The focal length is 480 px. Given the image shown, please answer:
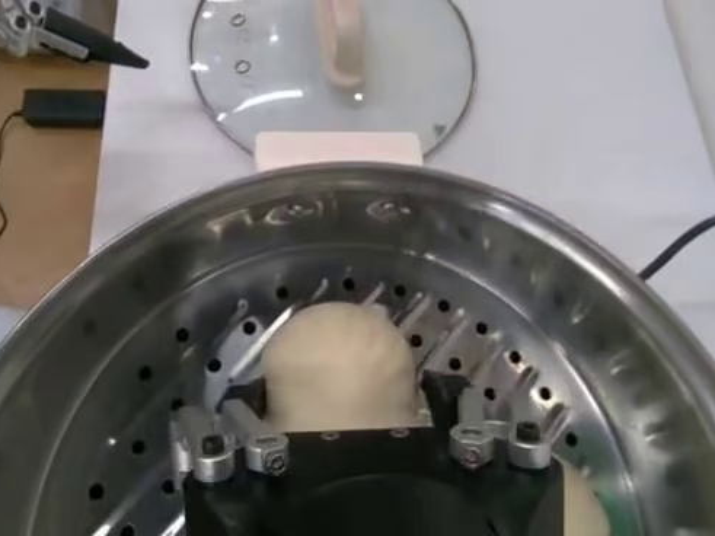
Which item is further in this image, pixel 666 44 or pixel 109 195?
pixel 666 44

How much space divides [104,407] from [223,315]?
0.070 metres

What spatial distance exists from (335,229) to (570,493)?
0.153m

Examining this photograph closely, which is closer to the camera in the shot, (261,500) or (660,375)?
(261,500)

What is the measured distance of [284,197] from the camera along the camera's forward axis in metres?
0.203

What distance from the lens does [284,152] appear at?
217mm

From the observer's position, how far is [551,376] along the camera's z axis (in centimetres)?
24.5

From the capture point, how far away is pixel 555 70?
0.505 m

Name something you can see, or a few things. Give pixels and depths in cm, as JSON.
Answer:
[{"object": "steamer", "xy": [117, 379], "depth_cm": 22.0}]

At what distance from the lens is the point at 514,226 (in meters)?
0.201

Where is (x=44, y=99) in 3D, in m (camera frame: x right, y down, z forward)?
(-0.804, -0.432, 1.172)

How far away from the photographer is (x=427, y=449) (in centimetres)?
15.4

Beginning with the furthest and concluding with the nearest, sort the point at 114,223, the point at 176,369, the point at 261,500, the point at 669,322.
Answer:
the point at 114,223 → the point at 176,369 → the point at 669,322 → the point at 261,500

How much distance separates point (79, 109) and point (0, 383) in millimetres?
1268

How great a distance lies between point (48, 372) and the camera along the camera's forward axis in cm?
17.6

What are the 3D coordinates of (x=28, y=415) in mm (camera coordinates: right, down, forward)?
(-127, 57, 174)

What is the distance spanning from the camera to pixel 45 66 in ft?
4.053

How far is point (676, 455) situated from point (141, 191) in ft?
1.296
